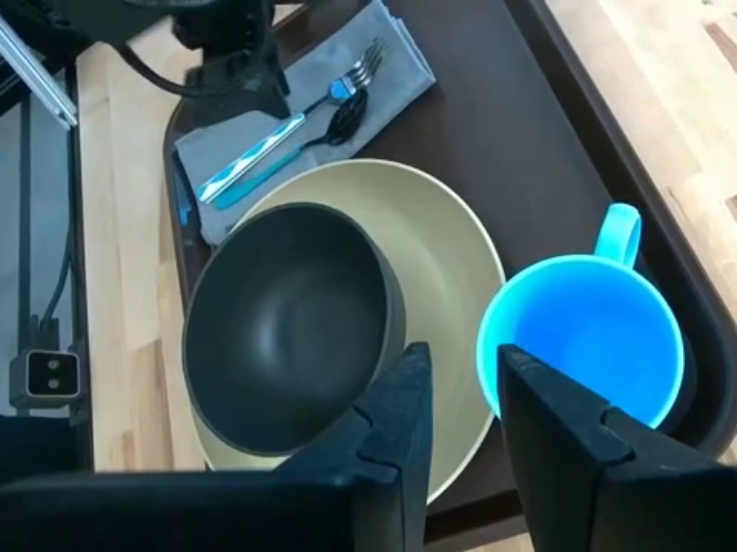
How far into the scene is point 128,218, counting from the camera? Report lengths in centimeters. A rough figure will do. It's roughly 54 cm from the lens.
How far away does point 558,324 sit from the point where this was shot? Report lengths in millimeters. The camera is 255 mm from point 558,324.
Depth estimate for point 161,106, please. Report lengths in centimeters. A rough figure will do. Close to 56 cm.
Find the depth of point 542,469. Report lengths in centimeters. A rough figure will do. 8 cm or so.
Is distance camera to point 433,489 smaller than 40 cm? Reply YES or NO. YES
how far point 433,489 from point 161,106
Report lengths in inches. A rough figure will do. Just about 19 in.
